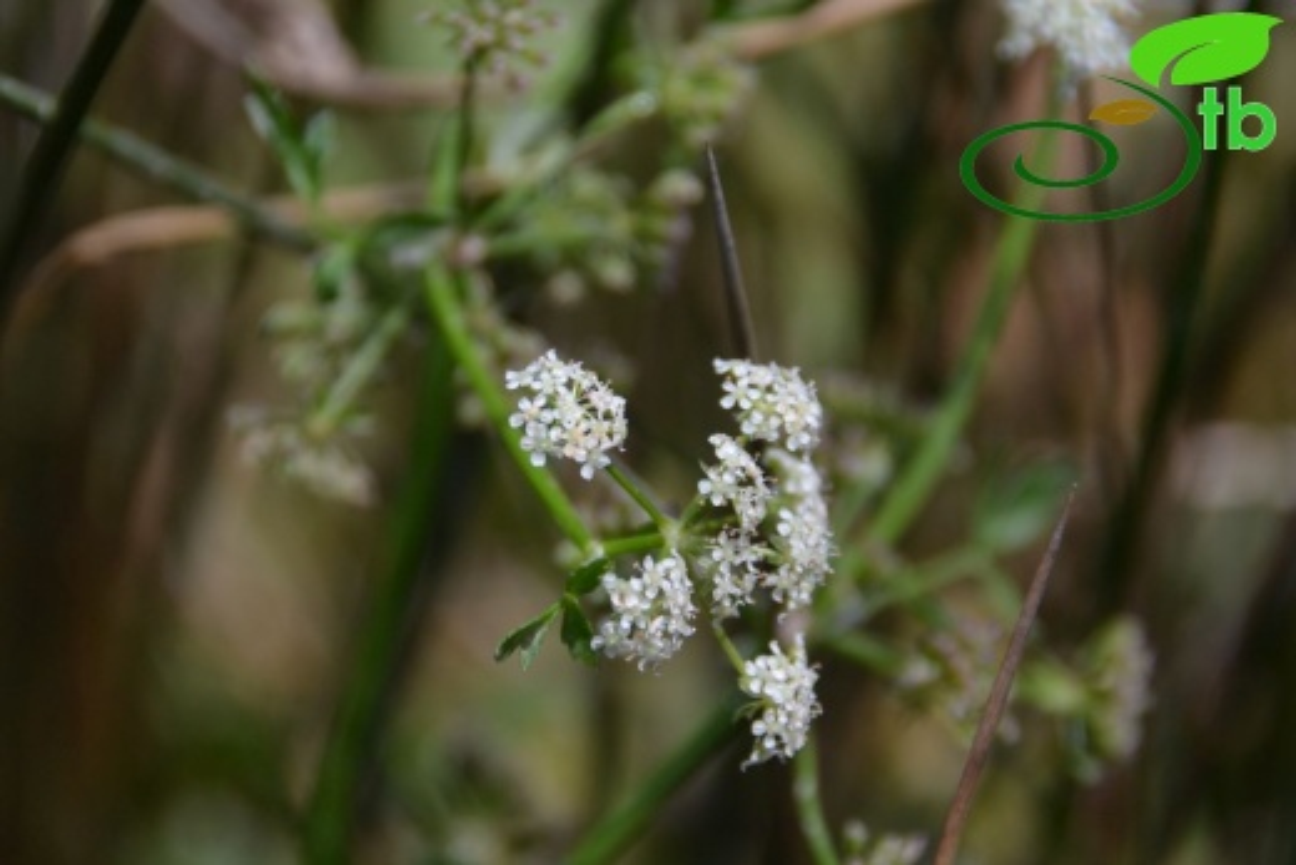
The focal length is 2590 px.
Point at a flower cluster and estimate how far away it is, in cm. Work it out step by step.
Pixel: (726, 557)
Edge pixels: (552, 352), (811, 716)
Size in the image = √((811 − 552)² + (716 − 352)²) = 447 px
Actual size ≈ 4.8 cm
Depth = focal length × actual size ÷ size in the image = 2590 × 4.8 ÷ 447 = 27.8 cm
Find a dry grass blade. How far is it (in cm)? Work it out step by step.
Pixel: (731, 267)
Edge pixels: (709, 145), (746, 357)
Size in the image = √((746 − 709)² + (357 − 145)²) = 215 px
Actual size ≈ 2.4 cm
Depth = focal length × actual size ÷ size in the image = 2590 × 2.4 ÷ 215 = 28.9 cm
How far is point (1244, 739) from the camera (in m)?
0.404
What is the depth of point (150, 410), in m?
0.420
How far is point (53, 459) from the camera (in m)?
0.414
